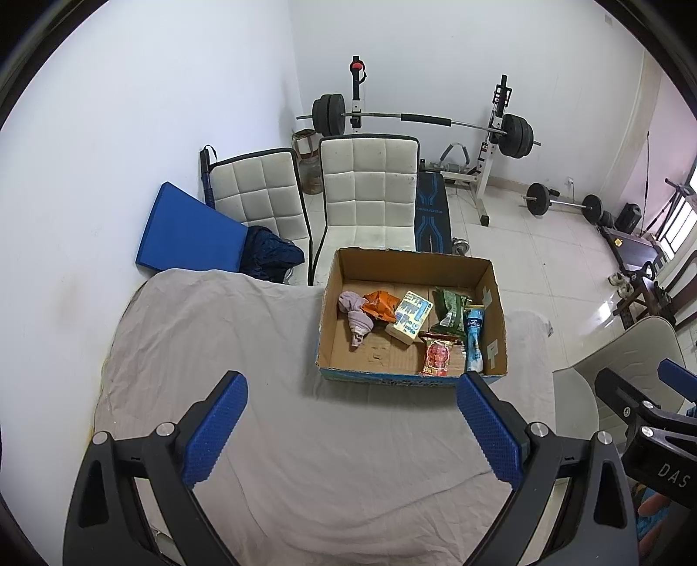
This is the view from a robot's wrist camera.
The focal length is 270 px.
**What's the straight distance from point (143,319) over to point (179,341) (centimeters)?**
Roughly 15.4 centimeters

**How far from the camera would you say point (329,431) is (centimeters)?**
Roughly 44.5 centimeters

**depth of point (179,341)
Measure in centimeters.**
Roughly 54.8 centimeters

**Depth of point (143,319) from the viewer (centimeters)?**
Roughly 56.6 centimeters

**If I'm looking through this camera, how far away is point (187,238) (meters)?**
Roughly 0.766 meters

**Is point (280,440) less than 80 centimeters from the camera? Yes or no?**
Yes

